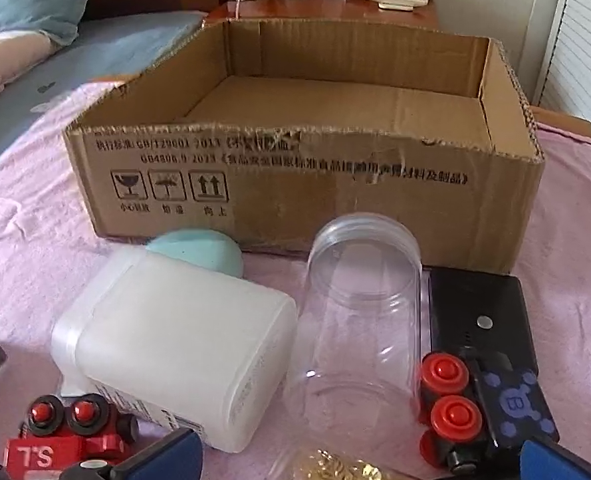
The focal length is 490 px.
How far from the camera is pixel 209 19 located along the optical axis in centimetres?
93.3

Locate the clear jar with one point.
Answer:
(357, 318)

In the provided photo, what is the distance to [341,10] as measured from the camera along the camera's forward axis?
0.966m

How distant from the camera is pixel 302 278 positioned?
10.42 inches

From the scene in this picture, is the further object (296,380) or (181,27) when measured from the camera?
(181,27)

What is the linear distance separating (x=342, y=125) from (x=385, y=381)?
0.249 meters

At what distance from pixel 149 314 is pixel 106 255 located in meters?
0.127

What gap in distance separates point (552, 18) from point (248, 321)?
1324 millimetres

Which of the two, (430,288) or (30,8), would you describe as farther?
(30,8)

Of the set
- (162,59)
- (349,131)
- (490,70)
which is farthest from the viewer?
(490,70)

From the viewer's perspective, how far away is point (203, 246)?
25.5 centimetres

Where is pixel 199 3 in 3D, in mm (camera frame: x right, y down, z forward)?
(-242, -569, 1079)

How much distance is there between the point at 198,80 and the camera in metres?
0.408

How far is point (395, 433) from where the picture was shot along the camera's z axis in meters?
0.190

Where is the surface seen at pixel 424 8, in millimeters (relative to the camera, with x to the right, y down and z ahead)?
(271, -538, 1017)

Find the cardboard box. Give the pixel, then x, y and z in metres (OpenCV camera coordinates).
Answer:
(314,185), at (0.009, -0.027, 0.242)

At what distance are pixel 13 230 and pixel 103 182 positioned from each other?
0.105 m

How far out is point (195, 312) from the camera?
17.8cm

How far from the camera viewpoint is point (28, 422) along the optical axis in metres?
0.170
